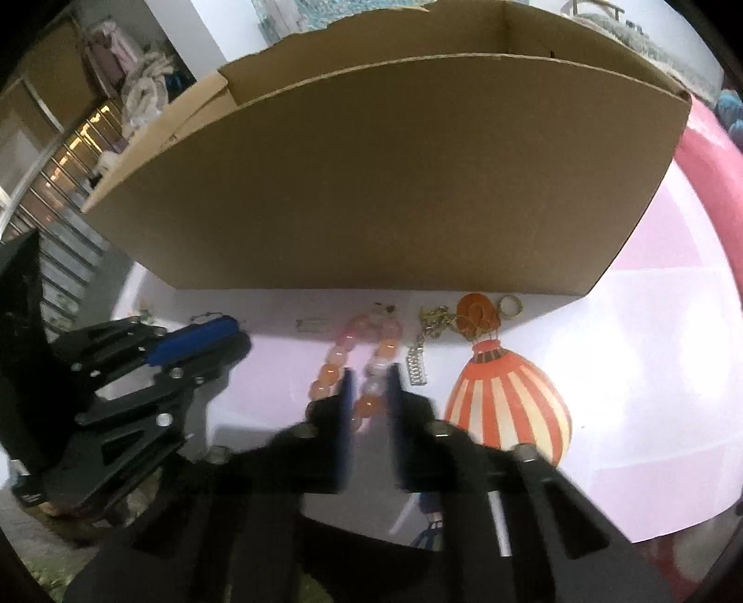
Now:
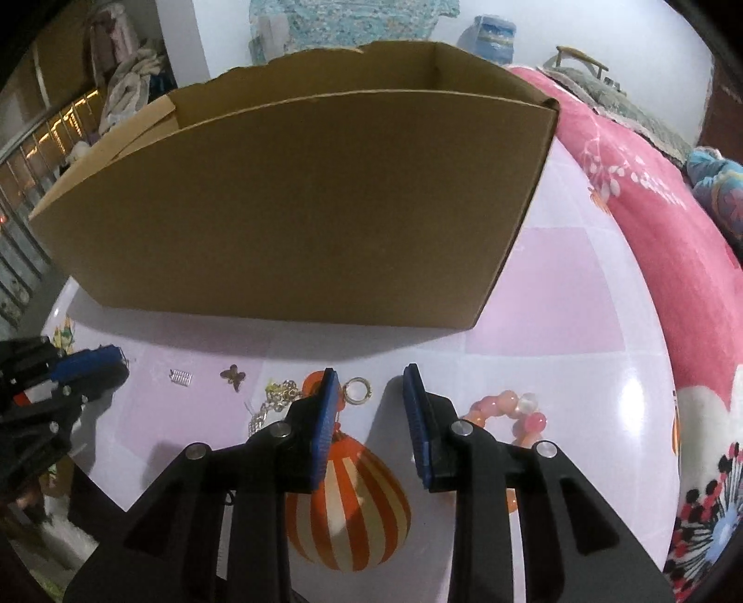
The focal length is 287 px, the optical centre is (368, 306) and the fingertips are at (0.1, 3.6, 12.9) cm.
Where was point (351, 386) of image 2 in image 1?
[503, 304]
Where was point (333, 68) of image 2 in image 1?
[400, 30]
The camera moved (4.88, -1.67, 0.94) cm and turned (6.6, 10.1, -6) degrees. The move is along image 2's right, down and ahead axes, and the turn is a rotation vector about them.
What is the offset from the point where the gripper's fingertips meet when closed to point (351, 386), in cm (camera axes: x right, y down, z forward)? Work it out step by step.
In image 1: (503, 304)
Lens distortion: too large to triangulate
Depth ≈ 12.9 cm
Right of the camera = (x − centre x) × depth / focal length = (351 − 368) × 12.9 / 287 = -0.8 cm
Down from the camera = (y − centre y) × depth / focal length = (386 − 306) × 12.9 / 287 = 3.6 cm
Offset = (right, down, depth) − fingertips = (-0.8, 3.6, 12.9) − (0.1, 3.6, 12.9) = (-0.9, 0.0, 0.0) cm
Is that point where the fingertips would close? yes
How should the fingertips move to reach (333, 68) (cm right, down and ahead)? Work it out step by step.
In image 1: (400, 30)
Lens distortion: too large to triangulate
Depth ≈ 19.2 cm
Right of the camera ≈ -3.2 cm
Down from the camera ≈ -21.7 cm
Offset = (right, down, depth) − fingertips = (-3.2, -21.7, 19.2) − (0.1, 3.6, 12.9) = (-3.3, -25.3, 6.3) cm
Is that point where the fingertips would close? no
